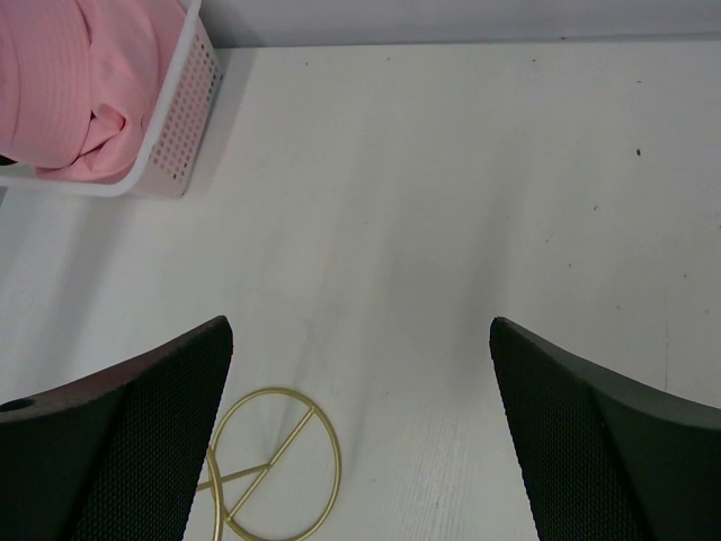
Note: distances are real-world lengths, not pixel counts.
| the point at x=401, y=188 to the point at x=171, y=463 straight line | 39.0 cm |
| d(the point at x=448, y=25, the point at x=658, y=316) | 36.3 cm |
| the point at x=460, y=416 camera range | 38.7 cm |
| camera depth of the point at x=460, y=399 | 39.1 cm |
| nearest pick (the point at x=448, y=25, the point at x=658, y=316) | the point at x=658, y=316 |
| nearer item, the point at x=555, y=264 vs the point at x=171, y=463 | the point at x=171, y=463 |
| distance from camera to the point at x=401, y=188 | 46.1 cm |
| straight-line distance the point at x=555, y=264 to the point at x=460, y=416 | 16.0 cm |
